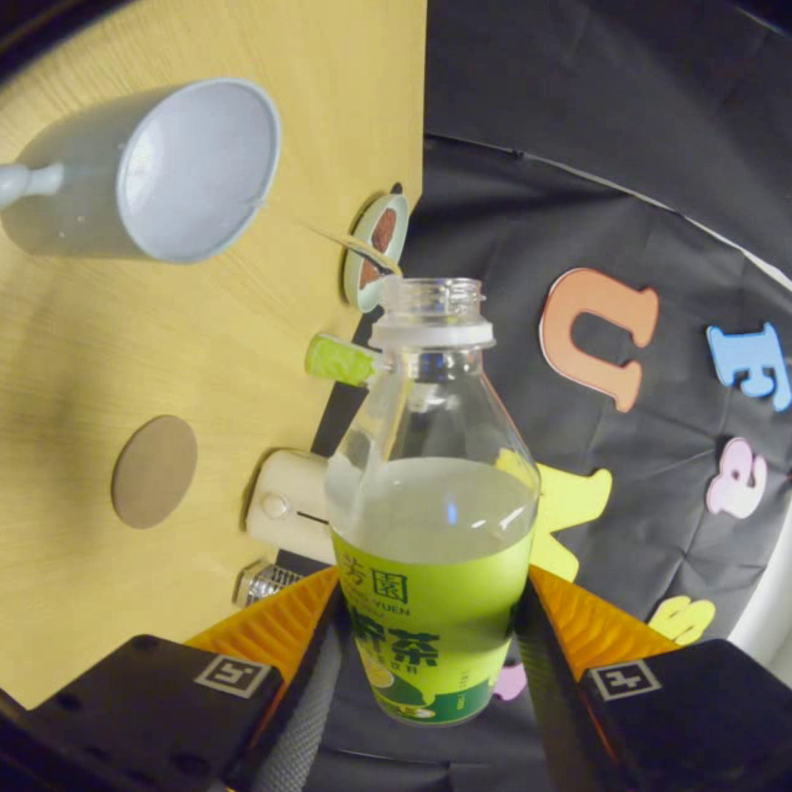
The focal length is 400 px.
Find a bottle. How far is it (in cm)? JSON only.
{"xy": [431, 479], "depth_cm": 9.6}
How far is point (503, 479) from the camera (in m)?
0.10
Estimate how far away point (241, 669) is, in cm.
6.3
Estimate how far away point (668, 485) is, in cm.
79.2
